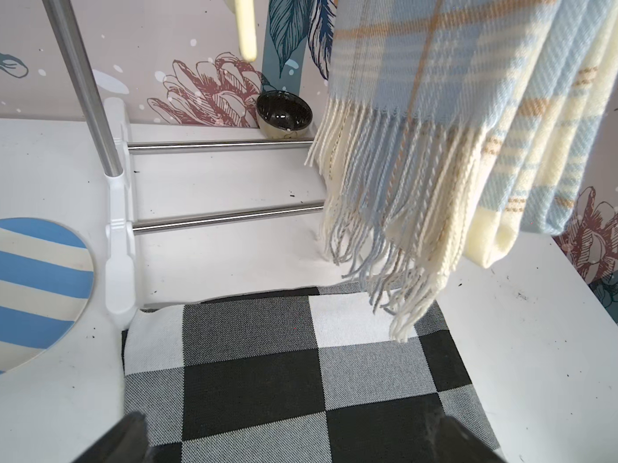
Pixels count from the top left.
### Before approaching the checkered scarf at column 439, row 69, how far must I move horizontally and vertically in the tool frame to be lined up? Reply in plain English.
The sideways and vertical offset from the gripper's axis to the checkered scarf at column 439, row 69 is 10 centimetres to the right and 11 centimetres up.

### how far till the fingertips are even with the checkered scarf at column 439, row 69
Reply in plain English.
Ignoring sideways offset, the checkered scarf at column 439, row 69 is ahead of the fingertips along the gripper's pointing direction by 18 centimetres.

